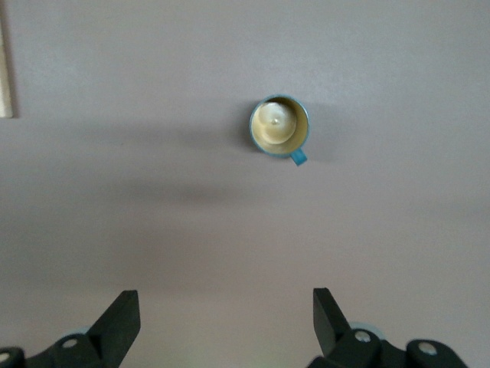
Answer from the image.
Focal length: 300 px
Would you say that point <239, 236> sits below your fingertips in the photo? no
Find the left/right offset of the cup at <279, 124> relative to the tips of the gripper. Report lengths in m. right: 0.068 m
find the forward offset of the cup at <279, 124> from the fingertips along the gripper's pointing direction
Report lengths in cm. 33.9 cm
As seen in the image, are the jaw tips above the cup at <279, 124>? no
